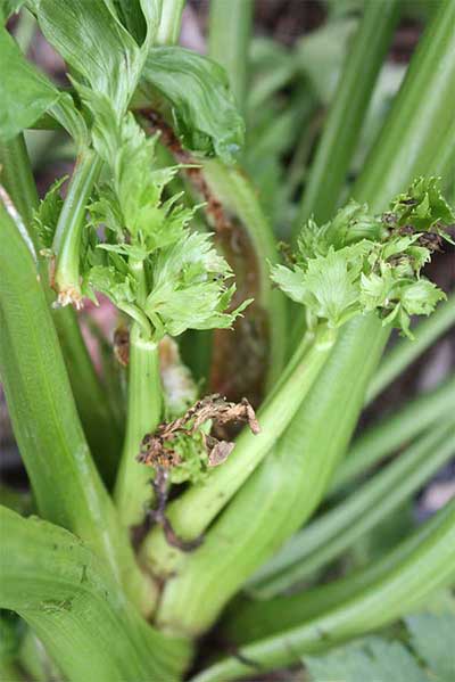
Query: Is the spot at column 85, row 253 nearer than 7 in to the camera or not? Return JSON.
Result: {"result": false}
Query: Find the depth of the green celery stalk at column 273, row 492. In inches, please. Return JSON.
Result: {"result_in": 12.0}
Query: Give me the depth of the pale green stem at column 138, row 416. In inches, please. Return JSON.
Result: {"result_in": 10.8}
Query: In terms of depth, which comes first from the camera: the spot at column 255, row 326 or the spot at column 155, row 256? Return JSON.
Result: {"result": "spot at column 155, row 256"}
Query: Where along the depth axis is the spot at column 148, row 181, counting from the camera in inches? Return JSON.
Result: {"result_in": 9.2}
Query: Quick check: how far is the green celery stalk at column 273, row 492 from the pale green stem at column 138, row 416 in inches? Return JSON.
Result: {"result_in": 1.9}
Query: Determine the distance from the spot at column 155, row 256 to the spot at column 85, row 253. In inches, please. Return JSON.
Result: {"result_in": 0.6}
